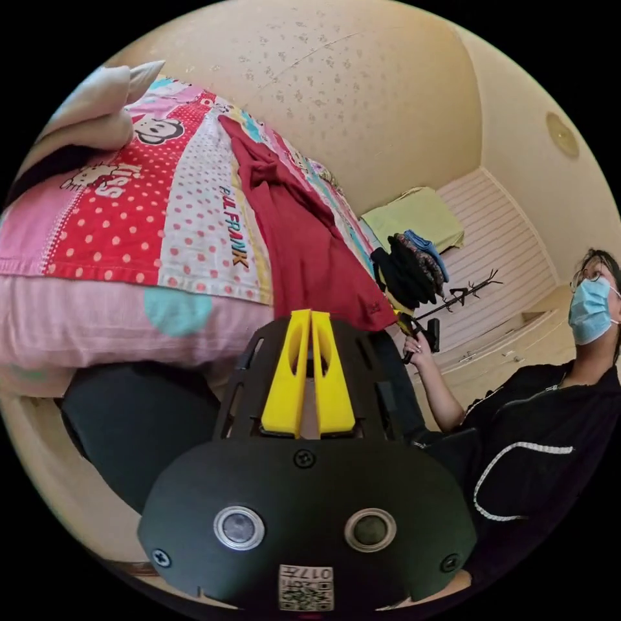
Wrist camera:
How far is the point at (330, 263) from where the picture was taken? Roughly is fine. approx. 40 cm
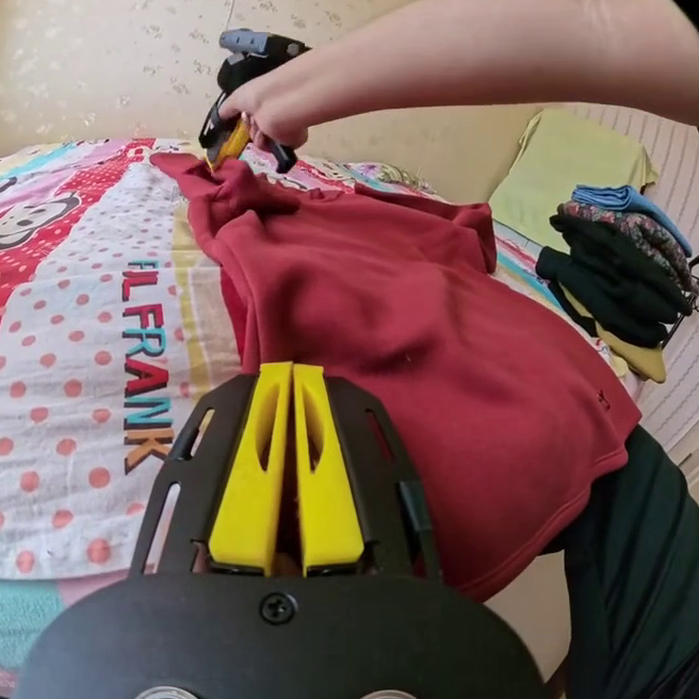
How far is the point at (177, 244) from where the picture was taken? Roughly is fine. approx. 25 cm
